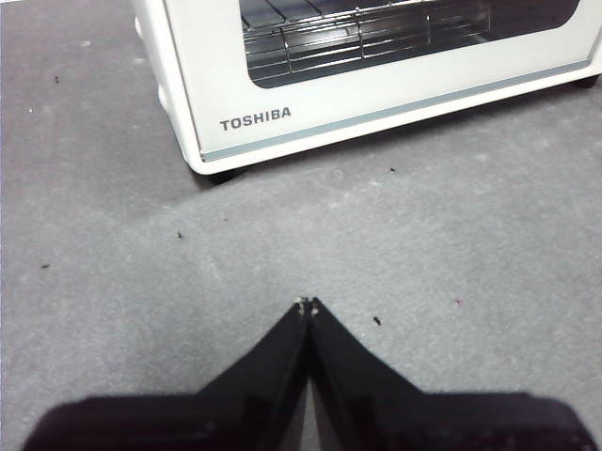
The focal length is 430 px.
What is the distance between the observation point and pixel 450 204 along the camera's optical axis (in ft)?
0.86

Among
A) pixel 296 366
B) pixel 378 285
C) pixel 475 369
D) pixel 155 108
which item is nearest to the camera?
pixel 296 366

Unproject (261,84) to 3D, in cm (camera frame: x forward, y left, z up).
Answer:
(22.8, 2.5, 7.6)

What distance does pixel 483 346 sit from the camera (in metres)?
0.20

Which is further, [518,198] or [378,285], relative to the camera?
[518,198]

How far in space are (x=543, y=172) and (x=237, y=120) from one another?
200mm

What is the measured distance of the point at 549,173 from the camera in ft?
0.93

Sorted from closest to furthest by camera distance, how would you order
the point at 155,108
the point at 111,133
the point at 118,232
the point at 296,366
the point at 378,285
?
the point at 296,366 < the point at 378,285 < the point at 118,232 < the point at 111,133 < the point at 155,108

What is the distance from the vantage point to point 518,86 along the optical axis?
0.990 feet

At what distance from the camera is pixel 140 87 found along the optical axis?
384mm

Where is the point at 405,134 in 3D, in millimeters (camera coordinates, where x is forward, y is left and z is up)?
(320, -73, 68)

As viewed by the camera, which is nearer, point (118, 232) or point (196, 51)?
point (196, 51)

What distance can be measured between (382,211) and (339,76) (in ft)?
0.27

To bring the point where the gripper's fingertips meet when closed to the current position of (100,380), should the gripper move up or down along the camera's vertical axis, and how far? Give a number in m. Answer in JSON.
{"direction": "down", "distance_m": 0.038}

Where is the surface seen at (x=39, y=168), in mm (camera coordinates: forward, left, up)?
(302, 190, 41)

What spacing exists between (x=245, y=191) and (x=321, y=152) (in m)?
0.07

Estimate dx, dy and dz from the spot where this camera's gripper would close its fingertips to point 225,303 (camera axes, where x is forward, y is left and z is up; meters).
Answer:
(0.093, 0.043, -0.010)

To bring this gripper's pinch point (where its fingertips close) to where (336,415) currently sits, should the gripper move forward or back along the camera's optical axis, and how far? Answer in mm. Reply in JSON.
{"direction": "back", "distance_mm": 42}

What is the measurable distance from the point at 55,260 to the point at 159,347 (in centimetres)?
9.0

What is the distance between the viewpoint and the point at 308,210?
263 mm

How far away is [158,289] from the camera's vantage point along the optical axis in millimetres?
223

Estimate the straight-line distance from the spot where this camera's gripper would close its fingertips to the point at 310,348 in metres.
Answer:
0.01

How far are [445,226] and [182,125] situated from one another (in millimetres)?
159

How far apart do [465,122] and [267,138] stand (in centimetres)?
16.5

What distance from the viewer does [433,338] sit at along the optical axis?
199 millimetres

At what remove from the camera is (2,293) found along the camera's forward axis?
22.5 centimetres

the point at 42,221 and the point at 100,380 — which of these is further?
the point at 42,221
